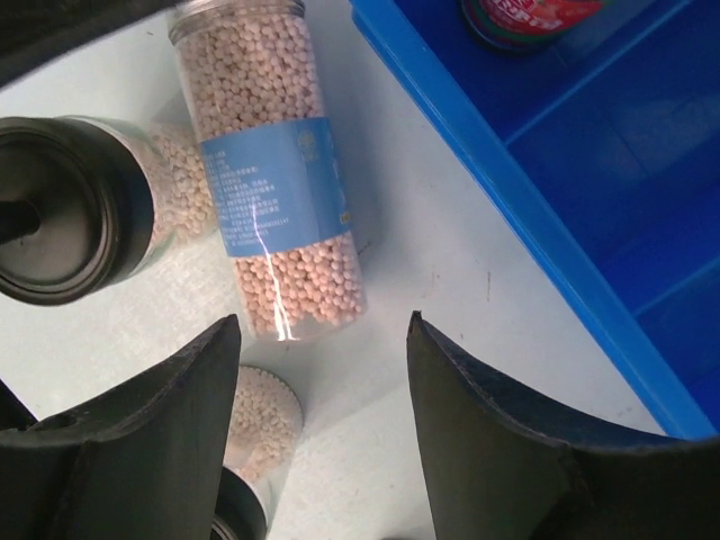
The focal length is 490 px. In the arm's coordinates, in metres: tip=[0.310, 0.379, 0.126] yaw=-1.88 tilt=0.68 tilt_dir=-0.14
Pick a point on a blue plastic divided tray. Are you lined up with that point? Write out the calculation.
Blue plastic divided tray: at (622, 135)
Where the gripper would land if it went straight down: (342, 276)
Offset right in the image ≈ 0.125 m
Offset up in the image ≈ 0.061 m
Image right, in the arm's axes = (cos(yaw), sin(yaw)) = (cos(-1.88), sin(-1.88)) = (-0.304, -0.953)
Image up, in the arm's axes = (-sin(yaw), cos(yaw)) = (0.953, -0.304)
Move = offset right × image right + offset up × image up = 0.125 × (-0.304, -0.953) + 0.061 × (0.953, -0.304) = (0.020, -0.138) m
New position = tip + move = (0.310, 0.379) + (0.020, -0.138) = (0.330, 0.241) m
Distance to move = √(0.020² + (-0.138)²) = 0.139 m
Lined up (within 0.02 m)? 0.139 ≥ 0.02, so no
